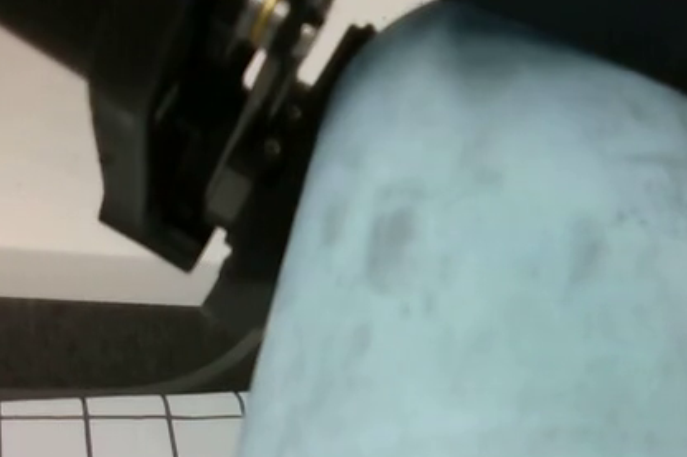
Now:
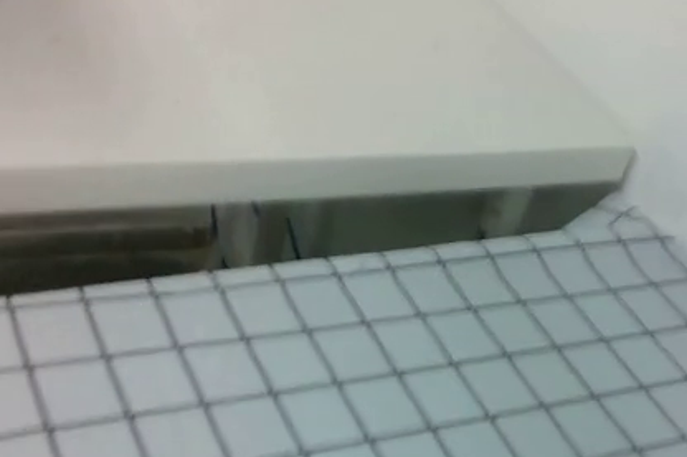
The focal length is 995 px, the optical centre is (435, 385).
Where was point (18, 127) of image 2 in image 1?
[38, 212]
